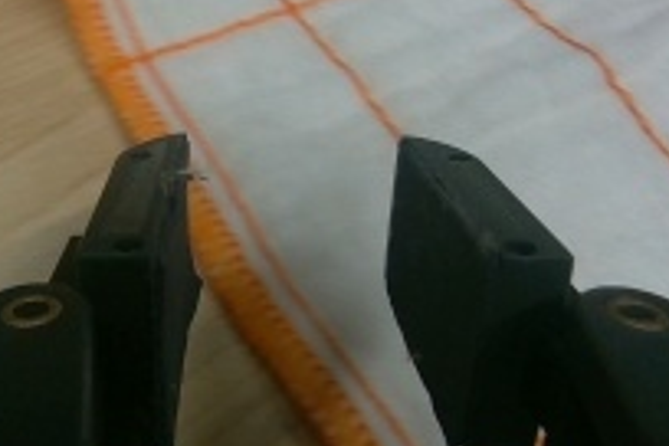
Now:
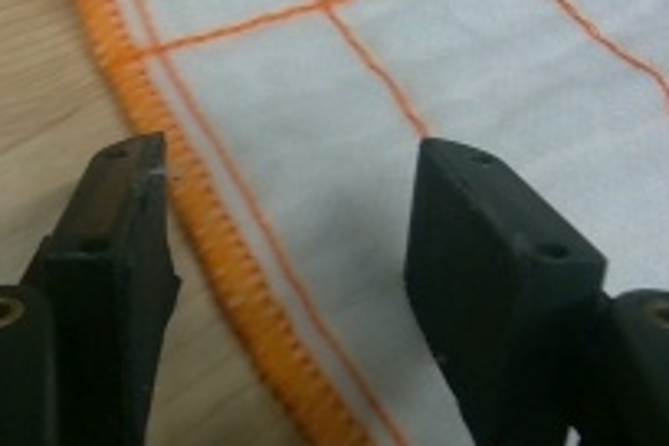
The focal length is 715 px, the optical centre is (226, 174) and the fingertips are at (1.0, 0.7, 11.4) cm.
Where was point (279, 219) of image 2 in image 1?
[255, 201]
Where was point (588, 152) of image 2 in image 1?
[532, 126]
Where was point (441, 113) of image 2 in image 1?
[399, 99]
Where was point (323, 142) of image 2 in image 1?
[292, 130]
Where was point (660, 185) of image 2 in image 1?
[599, 151]
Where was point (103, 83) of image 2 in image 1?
[97, 90]
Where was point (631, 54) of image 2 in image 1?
[572, 36]
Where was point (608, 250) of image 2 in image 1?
[566, 237]
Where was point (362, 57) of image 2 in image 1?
[327, 53]
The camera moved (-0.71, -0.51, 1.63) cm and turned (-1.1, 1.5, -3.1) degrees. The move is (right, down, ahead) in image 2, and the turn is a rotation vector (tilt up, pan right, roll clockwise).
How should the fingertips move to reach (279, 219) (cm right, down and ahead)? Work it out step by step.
Match in image 1: (255, 201)
Lens distortion: small
Corrected for the turn = (255, 201) rotated by (1.1, -1.5, 3.1) degrees = (235, 188)
Disparity in x = 235 − 279 = -44 px
Pixels from centre = 235 − 226 = 9 px
Depth = (focal length × move right − pixels from centre × move ahead) / disparity = (715 × (-0.71) − 9 × 1.63) / (-44) = (-507.65 − 14.67) / (-44) = -522.32 / (-44) = 11.9 cm
Right of the camera = (x − centre x) × depth / focal length = (279 − 226) × 11.9 / 715 = 0.9 cm
Down from the camera = (y − centre y) × depth / focal length = (219 − 174) × 11.9 / 715 = 0.7 cm
From the fingertips = (right, down, depth) − fingertips = (0.9, 0.7, 11.9) − (1.0, 0.7, 11.4) = (-0.1, 0.0, 0.5) cm
Between the fingers? maybe
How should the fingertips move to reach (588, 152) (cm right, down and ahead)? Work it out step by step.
Match in image 1: (532, 126)
Lens distortion: small
Corrected for the turn = (532, 126) rotated by (1.1, -1.5, 3.1) degrees = (513, 129)
Disparity in x = 513 − 588 = -75 px
Pixels from centre = 513 − 226 = 287 px
Depth = (focal length × move right − pixels from centre × move ahead) / disparity = (715 × (-0.71) − 287 × 1.63) / (-75) = (-507.65 − 467.81) / (-75) = -975.46 / (-75) = 13.0 cm
Right of the camera = (x − centre x) × depth / focal length = (588 − 226) × 13.0 / 715 = 6.6 cm
Down from the camera = (y − centre y) × depth / focal length = (152 − 174) × 13.0 / 715 = -0.4 cm
From the fingertips = (right, down, depth) − fingertips = (6.6, -0.4, 13.0) − (1.0, 0.7, 11.4) = (5.6, -1.1, 1.6) cm
Between the fingers? no
